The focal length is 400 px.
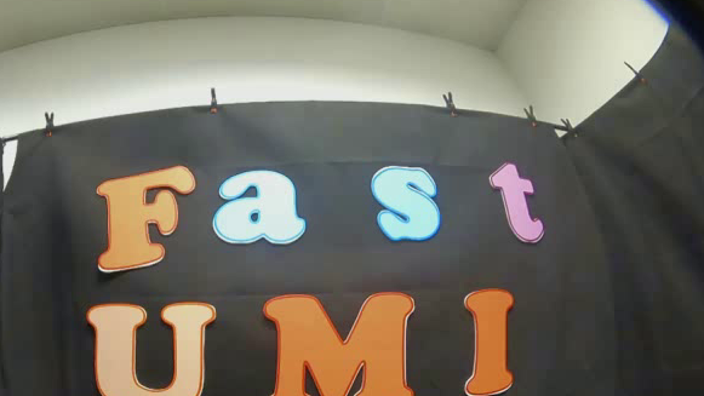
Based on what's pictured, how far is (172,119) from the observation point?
1.08 meters

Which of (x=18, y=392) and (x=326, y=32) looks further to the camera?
(x=326, y=32)

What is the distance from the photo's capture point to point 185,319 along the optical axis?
2.485 feet

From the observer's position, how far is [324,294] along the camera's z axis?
84.3 cm

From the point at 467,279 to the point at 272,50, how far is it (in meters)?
1.73

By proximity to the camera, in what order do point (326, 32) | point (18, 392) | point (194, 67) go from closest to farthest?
point (18, 392) → point (194, 67) → point (326, 32)

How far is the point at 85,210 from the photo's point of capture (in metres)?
0.87

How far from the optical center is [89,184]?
909 millimetres

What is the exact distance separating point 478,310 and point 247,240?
1.982ft

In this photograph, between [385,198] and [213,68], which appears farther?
[213,68]

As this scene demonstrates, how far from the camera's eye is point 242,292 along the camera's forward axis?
81.3 centimetres

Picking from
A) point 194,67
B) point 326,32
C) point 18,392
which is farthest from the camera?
point 326,32

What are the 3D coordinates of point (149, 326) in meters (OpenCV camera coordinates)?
(-0.449, 0.326, 0.736)

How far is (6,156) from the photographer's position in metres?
0.89

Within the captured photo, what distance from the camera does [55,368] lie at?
0.65m

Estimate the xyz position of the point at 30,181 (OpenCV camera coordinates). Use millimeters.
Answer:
(-919, -117, 864)

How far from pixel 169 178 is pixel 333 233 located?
18.06 inches

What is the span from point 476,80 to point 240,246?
203.1cm

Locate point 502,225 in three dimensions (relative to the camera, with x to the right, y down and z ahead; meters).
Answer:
(0.431, 0.058, 1.040)

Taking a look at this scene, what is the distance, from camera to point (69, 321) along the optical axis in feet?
2.32

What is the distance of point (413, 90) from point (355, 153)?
1.16 metres

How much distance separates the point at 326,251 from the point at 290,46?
1651 mm

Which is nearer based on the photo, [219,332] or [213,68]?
[219,332]
